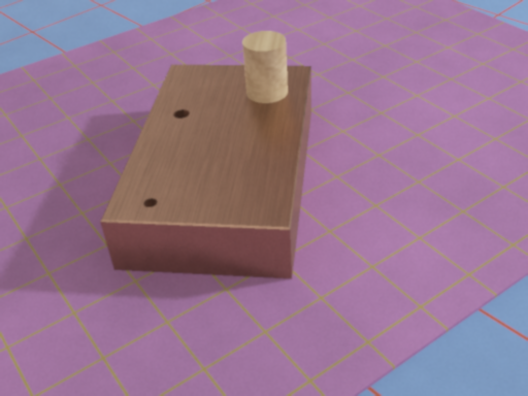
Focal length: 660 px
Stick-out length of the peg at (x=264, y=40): 0.02 metres
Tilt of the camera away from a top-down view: 50°
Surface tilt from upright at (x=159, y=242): 0°
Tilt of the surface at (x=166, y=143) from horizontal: 0°
